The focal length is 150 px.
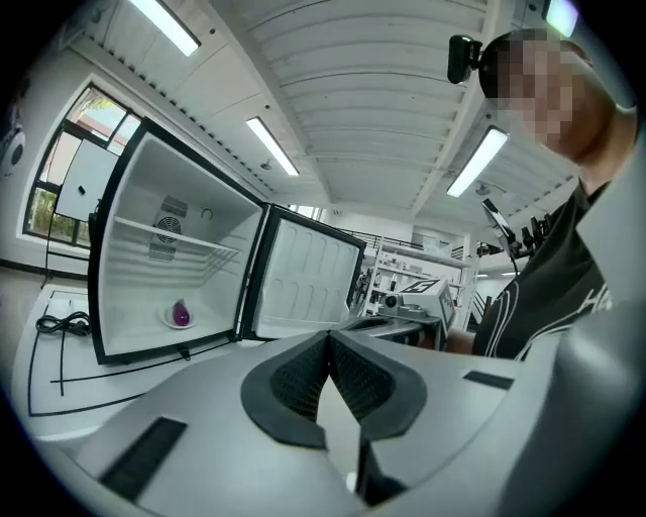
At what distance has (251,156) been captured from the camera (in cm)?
260.8

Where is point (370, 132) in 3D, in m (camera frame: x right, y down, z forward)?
(0.593, -1.579, 1.599)

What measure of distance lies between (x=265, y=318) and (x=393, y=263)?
8.825 feet

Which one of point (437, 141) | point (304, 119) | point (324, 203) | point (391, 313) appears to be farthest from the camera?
point (324, 203)

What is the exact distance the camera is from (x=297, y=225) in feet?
1.664

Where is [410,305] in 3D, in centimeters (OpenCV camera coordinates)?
(12.9, 7.5, 20.6)

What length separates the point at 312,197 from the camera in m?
3.747

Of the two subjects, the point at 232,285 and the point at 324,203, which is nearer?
the point at 232,285

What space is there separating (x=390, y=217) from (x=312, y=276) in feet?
10.567

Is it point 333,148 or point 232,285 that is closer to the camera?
point 232,285

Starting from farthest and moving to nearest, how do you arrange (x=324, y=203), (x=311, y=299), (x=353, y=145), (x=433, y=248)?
1. (x=324, y=203)
2. (x=433, y=248)
3. (x=353, y=145)
4. (x=311, y=299)

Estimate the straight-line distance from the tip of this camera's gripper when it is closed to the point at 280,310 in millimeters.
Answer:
424

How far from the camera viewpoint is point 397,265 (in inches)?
105.87

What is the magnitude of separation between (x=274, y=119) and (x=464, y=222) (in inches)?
160.78

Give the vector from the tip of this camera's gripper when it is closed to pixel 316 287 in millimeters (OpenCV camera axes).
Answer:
(-38, 63, 439)

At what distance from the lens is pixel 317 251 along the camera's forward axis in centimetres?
54.7

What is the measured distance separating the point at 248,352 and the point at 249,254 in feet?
1.477

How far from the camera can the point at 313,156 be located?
220.3 cm

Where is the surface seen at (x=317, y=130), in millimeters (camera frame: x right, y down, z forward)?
(-101, -1754, 1784)

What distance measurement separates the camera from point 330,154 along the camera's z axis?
2.170m

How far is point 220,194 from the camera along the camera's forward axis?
14.41 inches

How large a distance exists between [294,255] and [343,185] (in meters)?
2.969

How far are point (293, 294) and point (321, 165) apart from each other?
2.713 metres

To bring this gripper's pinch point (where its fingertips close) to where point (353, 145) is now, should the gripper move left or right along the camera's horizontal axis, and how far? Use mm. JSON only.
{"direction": "right", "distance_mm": 416}

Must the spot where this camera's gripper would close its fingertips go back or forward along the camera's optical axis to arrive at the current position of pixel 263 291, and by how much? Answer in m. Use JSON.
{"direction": "forward", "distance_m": 0.347}

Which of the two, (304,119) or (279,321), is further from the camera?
(304,119)

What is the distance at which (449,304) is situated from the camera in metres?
0.191
